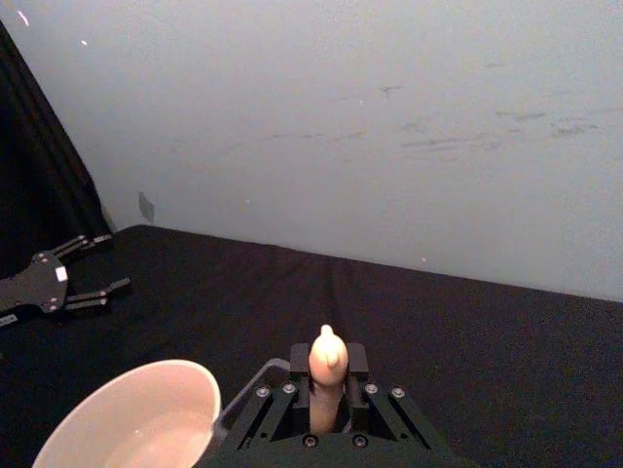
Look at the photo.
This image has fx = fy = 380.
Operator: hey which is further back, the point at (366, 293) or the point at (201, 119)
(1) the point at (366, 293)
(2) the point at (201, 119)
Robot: 2
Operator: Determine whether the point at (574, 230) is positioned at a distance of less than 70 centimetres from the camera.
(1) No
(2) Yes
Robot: 2
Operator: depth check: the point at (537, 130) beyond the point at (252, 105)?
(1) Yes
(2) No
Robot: 2
